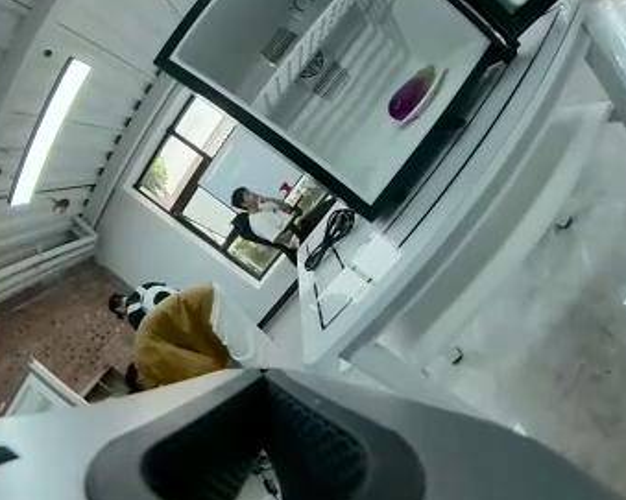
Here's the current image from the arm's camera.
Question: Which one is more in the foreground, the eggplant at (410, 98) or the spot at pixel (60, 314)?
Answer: the eggplant at (410, 98)

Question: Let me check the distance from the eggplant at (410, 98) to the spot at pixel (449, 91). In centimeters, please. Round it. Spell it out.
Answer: seven centimetres

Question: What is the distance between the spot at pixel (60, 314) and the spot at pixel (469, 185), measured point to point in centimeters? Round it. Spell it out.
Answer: three hundred fifty-two centimetres

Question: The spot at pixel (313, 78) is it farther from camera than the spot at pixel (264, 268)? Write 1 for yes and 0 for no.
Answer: 0

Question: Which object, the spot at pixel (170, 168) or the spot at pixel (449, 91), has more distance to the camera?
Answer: the spot at pixel (170, 168)

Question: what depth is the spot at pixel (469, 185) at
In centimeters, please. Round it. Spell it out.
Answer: thirty-four centimetres

